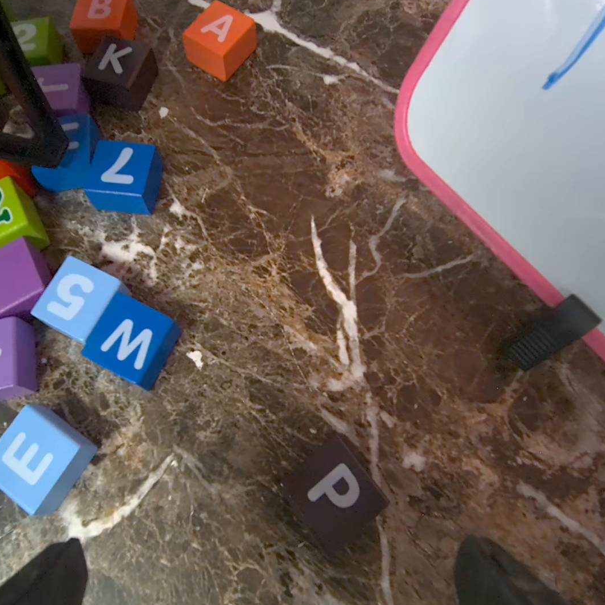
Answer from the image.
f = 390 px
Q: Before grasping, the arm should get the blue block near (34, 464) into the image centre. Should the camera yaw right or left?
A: left
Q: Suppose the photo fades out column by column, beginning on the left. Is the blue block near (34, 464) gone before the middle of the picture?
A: yes
